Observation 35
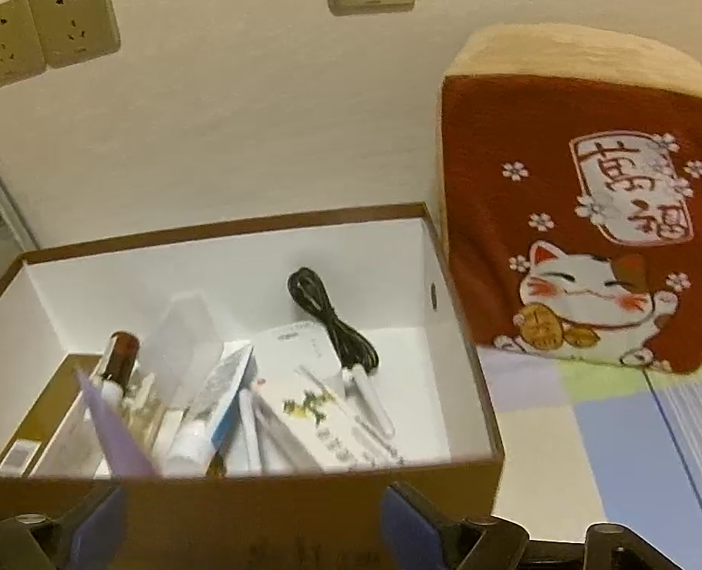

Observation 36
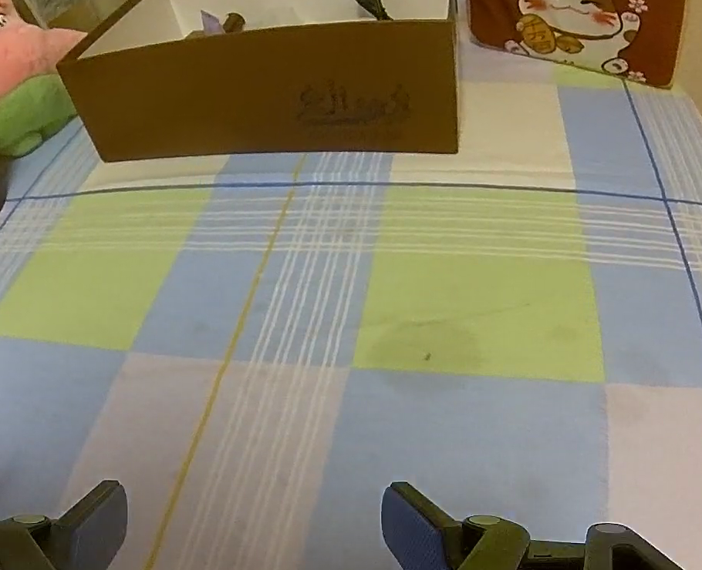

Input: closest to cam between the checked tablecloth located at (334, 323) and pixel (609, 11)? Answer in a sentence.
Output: Looking at the checked tablecloth located at (334, 323) and pixel (609, 11), what sits nearer the lens is the checked tablecloth located at (334, 323).
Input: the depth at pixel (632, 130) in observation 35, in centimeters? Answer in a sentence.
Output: The estimated depth of pixel (632, 130) in observation 35 from the camera is 34.0 centimeters.
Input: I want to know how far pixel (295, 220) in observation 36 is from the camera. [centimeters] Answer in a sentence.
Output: Looking through the camera, pixel (295, 220) in observation 36 is about 42.8 centimeters away.
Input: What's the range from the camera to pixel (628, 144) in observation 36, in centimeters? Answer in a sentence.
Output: Measured from the camera, pixel (628, 144) in observation 36 is 45.5 centimeters away.
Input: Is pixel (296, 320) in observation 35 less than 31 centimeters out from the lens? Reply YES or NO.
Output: NO
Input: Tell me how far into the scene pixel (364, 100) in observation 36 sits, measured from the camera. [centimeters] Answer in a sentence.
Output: The distance from the camera to pixel (364, 100) in observation 36 is 43.8 centimeters.
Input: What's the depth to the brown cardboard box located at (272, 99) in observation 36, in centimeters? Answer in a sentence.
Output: From where the picture was taken, the brown cardboard box located at (272, 99) in observation 36 is about 45.0 centimeters away.
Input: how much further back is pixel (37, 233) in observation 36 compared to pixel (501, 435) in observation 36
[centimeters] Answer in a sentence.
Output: The difference in camera distance, pixel (37, 233) in observation 36 minus pixel (501, 435) in observation 36, is 18.4 centimeters.
